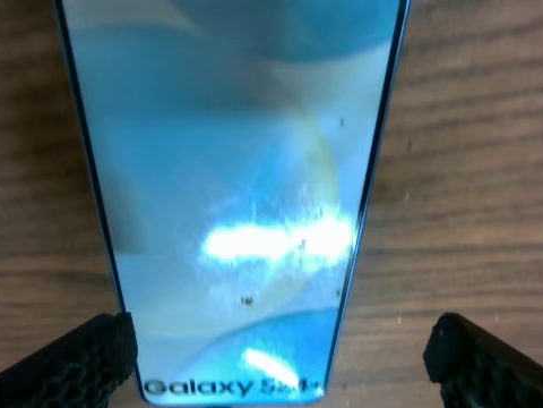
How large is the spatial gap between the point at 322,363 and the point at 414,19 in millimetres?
118

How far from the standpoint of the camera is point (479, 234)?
124 millimetres

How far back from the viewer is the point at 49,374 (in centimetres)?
6.0

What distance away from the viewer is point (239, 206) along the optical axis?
0.335ft

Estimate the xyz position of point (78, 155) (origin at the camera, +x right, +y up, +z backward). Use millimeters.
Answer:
(-53, 13, -101)

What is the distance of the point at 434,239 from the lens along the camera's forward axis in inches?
4.90

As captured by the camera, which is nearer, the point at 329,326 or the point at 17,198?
the point at 17,198

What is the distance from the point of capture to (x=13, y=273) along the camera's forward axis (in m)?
0.119

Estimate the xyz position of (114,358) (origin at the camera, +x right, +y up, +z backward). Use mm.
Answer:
(-36, -36, -83)

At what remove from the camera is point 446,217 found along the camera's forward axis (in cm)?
12.0

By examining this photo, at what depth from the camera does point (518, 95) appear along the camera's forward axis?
0.333 feet

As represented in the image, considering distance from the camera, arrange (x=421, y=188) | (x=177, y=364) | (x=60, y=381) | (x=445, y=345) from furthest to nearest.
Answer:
(x=177, y=364)
(x=421, y=188)
(x=445, y=345)
(x=60, y=381)

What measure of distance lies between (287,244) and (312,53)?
0.053 m

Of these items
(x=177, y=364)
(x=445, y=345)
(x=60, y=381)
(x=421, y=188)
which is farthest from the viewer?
(x=177, y=364)

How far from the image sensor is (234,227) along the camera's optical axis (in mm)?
105

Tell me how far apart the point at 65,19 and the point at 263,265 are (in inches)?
3.15

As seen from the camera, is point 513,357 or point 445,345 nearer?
point 513,357

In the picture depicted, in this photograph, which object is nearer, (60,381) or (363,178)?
(60,381)

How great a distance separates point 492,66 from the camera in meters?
0.097

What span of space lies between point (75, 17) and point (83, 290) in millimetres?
87

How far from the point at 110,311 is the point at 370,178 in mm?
100

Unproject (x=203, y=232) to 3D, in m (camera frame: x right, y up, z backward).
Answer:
(-0.020, -0.008, -0.106)

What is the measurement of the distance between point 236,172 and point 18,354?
11.7 cm
